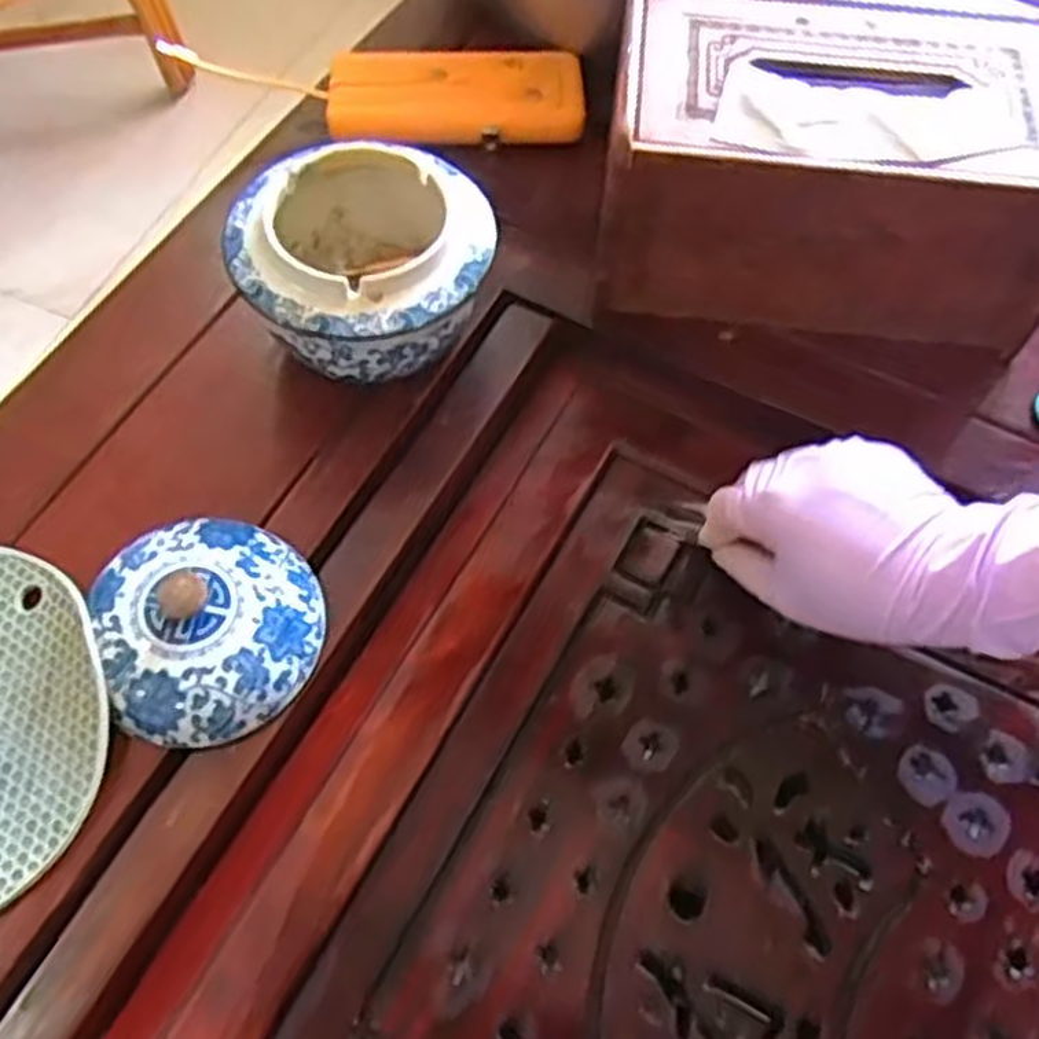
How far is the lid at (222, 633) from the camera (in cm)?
40.3
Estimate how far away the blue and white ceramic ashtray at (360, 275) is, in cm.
46.2
